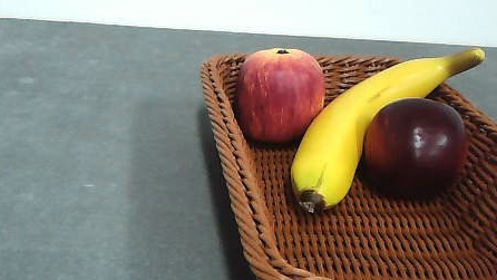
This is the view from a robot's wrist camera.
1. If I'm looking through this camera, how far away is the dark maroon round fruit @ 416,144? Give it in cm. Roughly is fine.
About 32 cm from the camera.
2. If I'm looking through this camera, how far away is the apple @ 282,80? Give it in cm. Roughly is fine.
About 37 cm from the camera.
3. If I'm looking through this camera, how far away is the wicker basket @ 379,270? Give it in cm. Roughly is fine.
About 29 cm from the camera.
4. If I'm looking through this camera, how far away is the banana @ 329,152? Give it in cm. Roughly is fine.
About 33 cm from the camera.
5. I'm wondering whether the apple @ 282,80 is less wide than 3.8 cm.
No.
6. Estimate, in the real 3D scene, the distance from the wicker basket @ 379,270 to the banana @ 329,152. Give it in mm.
It's about 81 mm.
